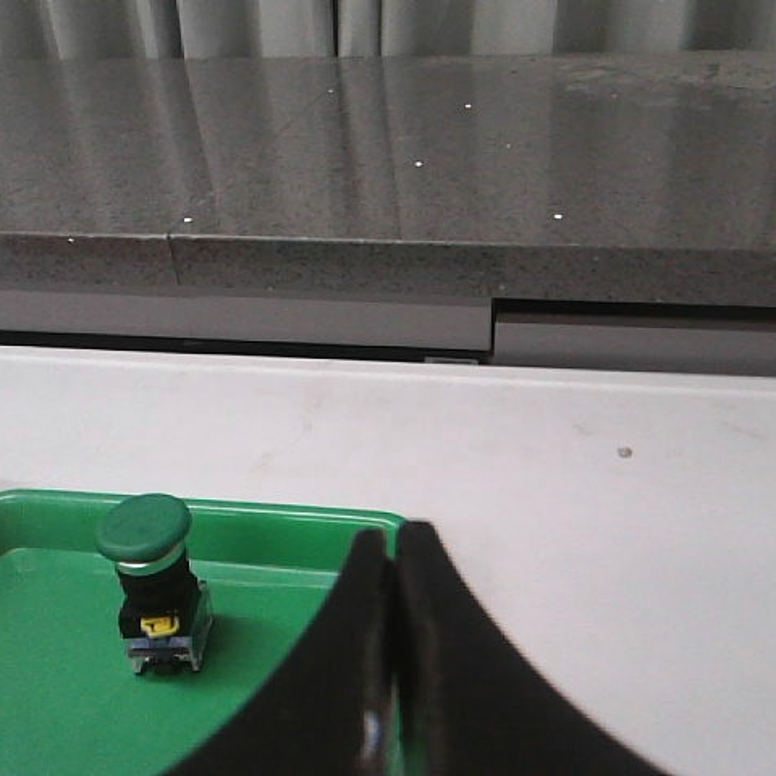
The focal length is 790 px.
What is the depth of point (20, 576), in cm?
41.6
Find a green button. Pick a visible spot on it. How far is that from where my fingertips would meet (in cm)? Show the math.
Where the fingertips would meet: at (406, 587), depth ≈ 11.7 cm
Green button: at (144, 526), depth ≈ 32.8 cm
Ahead = object depth - fingertip depth = 32.8 - 11.7 = 21.1 cm
Right of the fingertips ≈ -10.2 cm
Down from the fingertips ≈ 3.2 cm
Straight-line distance = sqrt(ahead^2 + right^2 + down^2) = sqrt(21.1^2 + (-10.2)^2 + 3.2^2) = 23.7 cm
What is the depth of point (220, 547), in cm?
41.5
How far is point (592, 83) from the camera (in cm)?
84.8
